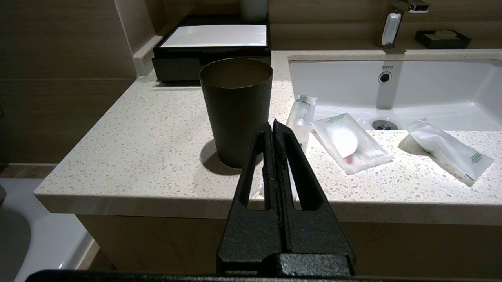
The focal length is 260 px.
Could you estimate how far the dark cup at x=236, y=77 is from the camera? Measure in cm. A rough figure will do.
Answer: 31 cm, roughly.
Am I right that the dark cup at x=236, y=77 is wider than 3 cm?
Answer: yes
